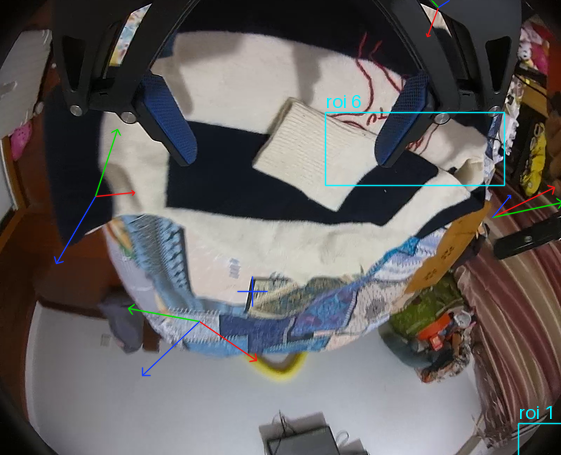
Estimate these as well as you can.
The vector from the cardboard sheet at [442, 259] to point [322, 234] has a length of 77.7 centimetres.
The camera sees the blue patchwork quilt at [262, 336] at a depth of 59.1 centimetres.
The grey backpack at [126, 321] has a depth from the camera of 92.4 centimetres.
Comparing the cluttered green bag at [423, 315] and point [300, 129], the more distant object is the cluttered green bag at [423, 315].
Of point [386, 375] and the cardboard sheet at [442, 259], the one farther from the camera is point [386, 375].
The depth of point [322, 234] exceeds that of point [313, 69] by 12.2 centimetres.
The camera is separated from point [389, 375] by 123.0 centimetres.
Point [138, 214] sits 19.2 centimetres from the camera.
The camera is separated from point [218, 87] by 15.5 centimetres.
